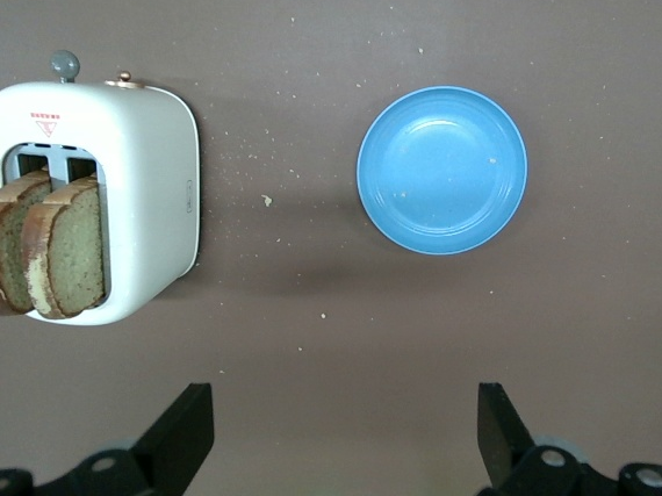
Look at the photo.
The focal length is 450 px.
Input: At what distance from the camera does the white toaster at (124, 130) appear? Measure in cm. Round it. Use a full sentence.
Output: The distance between the lens and the white toaster at (124, 130) is 39 centimeters.
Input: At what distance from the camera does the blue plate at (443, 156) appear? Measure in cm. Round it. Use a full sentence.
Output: The distance between the lens and the blue plate at (443, 156) is 54 centimeters.
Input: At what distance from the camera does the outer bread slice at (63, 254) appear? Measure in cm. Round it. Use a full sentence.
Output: The distance between the lens and the outer bread slice at (63, 254) is 35 centimeters.
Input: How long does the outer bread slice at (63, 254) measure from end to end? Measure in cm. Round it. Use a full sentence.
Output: The physical length of the outer bread slice at (63, 254) comes to roughly 10 centimeters.
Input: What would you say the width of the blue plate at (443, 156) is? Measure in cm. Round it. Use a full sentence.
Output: The blue plate at (443, 156) is roughly 20 centimeters across.
